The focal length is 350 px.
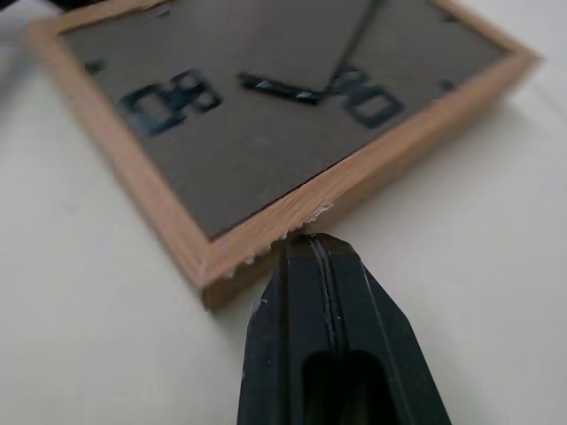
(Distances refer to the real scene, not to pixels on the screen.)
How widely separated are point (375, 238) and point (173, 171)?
7.0cm

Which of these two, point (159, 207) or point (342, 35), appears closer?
point (159, 207)

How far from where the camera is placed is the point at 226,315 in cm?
10.2

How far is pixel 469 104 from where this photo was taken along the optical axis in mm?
121

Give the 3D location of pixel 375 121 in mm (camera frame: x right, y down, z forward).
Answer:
(31, -30, 114)

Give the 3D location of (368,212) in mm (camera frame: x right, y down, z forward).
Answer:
(32, 0, 127)

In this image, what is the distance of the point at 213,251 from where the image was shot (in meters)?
0.085

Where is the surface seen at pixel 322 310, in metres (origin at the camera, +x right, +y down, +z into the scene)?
(0.008, 0.018, 0.063)

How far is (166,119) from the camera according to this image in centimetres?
10.6

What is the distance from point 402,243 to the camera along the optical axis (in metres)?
0.120

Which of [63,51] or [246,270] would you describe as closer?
[246,270]

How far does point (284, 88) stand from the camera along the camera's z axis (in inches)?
4.59

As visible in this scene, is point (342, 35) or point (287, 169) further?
point (342, 35)

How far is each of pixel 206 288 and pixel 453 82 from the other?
0.112 meters

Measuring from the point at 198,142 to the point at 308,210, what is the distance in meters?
0.038

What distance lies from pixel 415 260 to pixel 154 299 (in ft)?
0.274

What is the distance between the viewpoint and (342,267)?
7.2 centimetres

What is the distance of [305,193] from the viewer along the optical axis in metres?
0.096

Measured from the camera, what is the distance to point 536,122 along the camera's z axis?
160 mm
